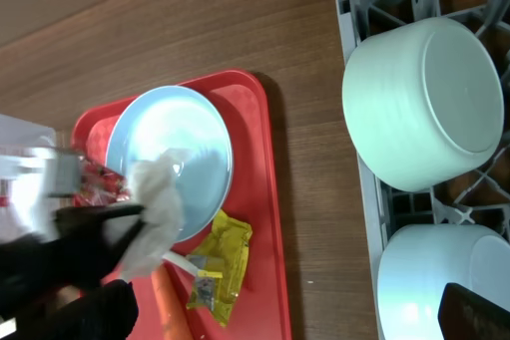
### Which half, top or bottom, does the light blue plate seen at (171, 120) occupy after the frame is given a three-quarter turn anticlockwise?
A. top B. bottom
A

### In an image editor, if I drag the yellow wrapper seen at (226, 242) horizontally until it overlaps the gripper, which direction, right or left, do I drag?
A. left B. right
B

